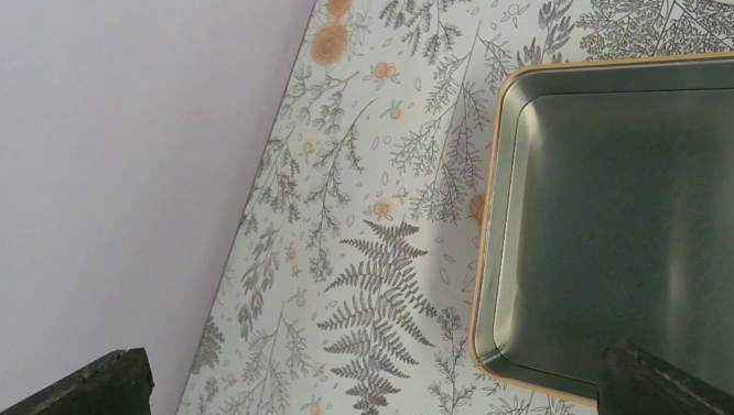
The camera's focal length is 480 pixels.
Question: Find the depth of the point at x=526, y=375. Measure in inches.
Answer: 11.0 in

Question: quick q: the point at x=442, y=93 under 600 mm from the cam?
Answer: yes

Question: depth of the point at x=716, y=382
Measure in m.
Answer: 0.261 m

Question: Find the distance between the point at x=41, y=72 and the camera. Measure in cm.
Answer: 28.9 cm

